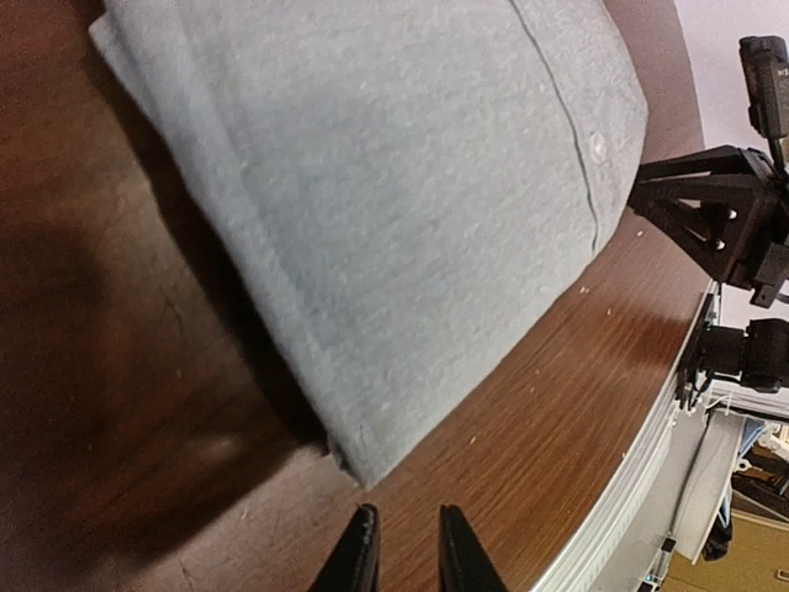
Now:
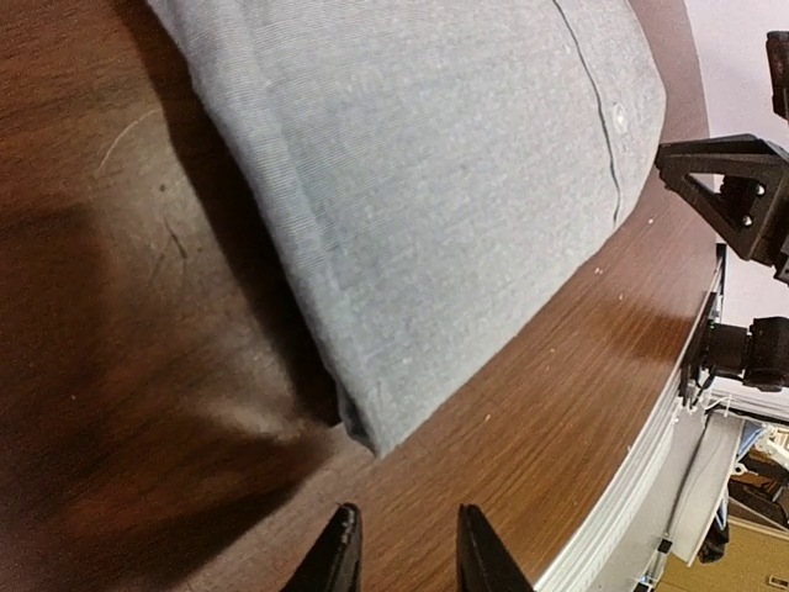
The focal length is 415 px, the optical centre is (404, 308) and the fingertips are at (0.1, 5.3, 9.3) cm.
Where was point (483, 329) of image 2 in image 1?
[459, 371]
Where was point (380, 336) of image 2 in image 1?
[360, 386]
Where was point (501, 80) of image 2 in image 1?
[472, 129]
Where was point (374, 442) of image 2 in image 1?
[359, 478]
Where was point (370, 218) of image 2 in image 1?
[345, 284]
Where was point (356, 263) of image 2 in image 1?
[335, 324]
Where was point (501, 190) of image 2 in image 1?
[472, 240]
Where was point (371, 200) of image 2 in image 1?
[345, 267]
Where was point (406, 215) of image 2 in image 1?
[379, 276]
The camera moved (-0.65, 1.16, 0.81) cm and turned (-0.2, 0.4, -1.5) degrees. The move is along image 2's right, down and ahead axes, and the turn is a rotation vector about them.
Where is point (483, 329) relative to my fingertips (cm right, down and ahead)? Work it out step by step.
In image 1: (459, 371)
Lens distortion: small
Without the rotation = (459, 371) rotated by (0.2, -0.4, 1.5) degrees = (454, 371)
Disparity in y = 371 - 329 = 42 px
Pixels from centre = 371 - 308 = 63 px
Depth = (focal length · move down - pixels from centre · move ahead) / disparity = (415 · 1.16 - 63 · 0.81) / 42 = (481.4 - 51.03) / 42 = 430.37 / 42 = 10.2 cm
Right of the camera = (x - centre x) · depth / focal length = (483 - 404) · 10.2 / 415 = 1.9 cm
Down from the camera = (y - centre y) · depth / focal length = (329 - 308) · 10.2 / 415 = 0.5 cm
Offset = (right, down, depth) - fingertips = (1.9, 0.5, 10.2) - (0.1, 5.3, 9.3) = (1.8, -4.8, 0.9) cm
Between the fingers? no
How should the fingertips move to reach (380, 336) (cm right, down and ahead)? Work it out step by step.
In image 1: (360, 386)
Lens distortion: small
Without the rotation = (360, 386) rotated by (0.2, -0.4, 1.5) degrees = (355, 383)
Disparity in y = 383 - 336 = 47 px
Pixels from centre = 383 - 308 = 75 px
Depth = (focal length · move down - pixels from centre · move ahead) / disparity = (415 · 1.16 - 75 · 0.81) / 47 = (481.4 - 60.75) / 47 = 420.65 / 47 = 8.9 cm
Right of the camera = (x - centre x) · depth / focal length = (380 - 404) · 8.9 / 415 = -0.5 cm
Down from the camera = (y - centre y) · depth / focal length = (336 - 308) · 8.9 / 415 = 0.6 cm
Offset = (right, down, depth) - fingertips = (-0.5, 0.6, 8.9) - (0.1, 5.3, 9.3) = (-0.6, -4.7, -0.4) cm
Between the fingers? no
